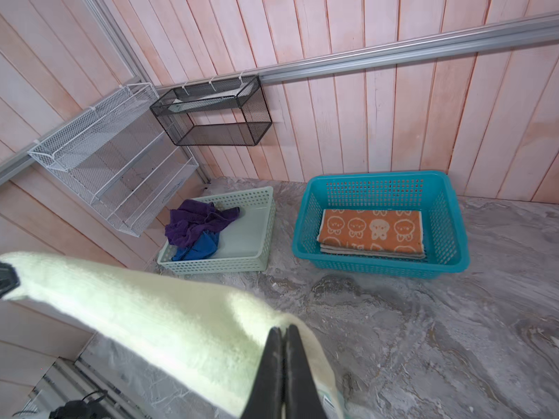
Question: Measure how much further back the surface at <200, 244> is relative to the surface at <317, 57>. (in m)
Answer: about 0.187 meters

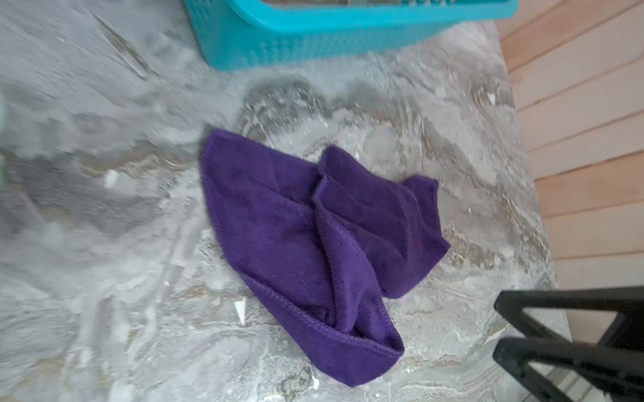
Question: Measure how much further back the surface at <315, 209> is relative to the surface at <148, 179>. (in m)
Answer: about 0.058 meters

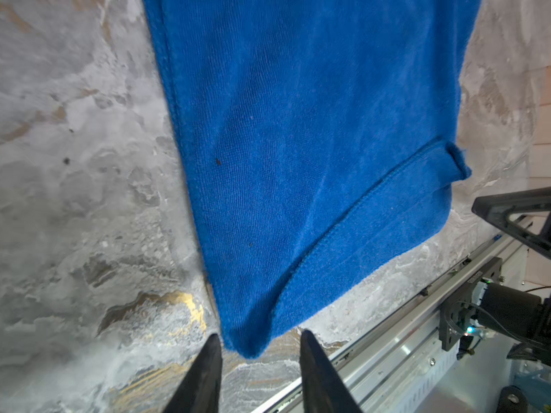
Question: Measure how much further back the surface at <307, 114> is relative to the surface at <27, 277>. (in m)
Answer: about 0.063 meters

